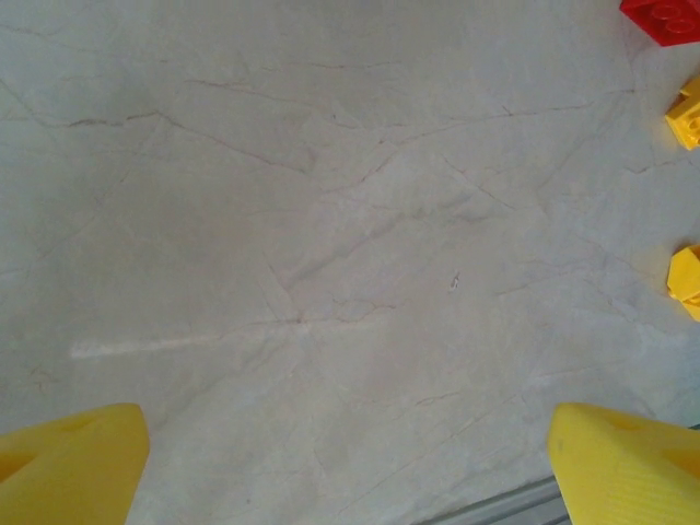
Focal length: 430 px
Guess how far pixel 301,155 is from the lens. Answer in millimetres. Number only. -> 177
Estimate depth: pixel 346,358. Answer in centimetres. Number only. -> 21.6
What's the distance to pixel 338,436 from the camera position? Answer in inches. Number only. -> 9.0
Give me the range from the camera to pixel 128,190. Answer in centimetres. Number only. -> 15.3
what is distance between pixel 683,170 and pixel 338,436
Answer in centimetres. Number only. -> 29.4
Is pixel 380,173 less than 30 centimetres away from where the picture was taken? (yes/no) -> Yes
